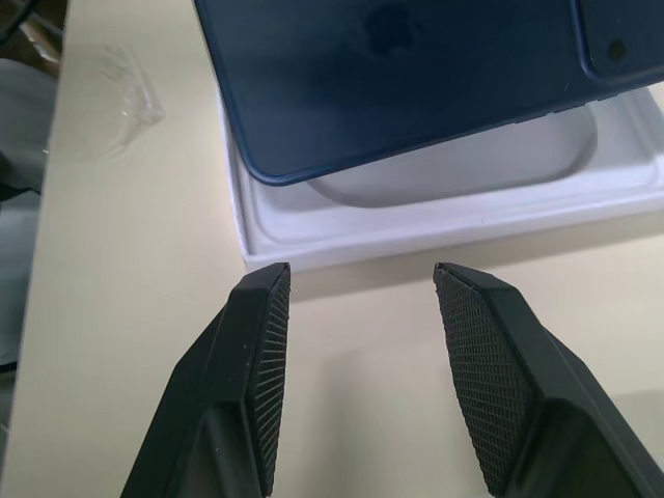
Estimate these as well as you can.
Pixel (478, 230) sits 0.149 m from the camera.
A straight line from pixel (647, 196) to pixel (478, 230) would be 0.073 m long.
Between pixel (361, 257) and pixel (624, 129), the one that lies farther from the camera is pixel (624, 129).
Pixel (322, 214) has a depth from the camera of 0.148 m.
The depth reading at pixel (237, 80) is 0.127 m.
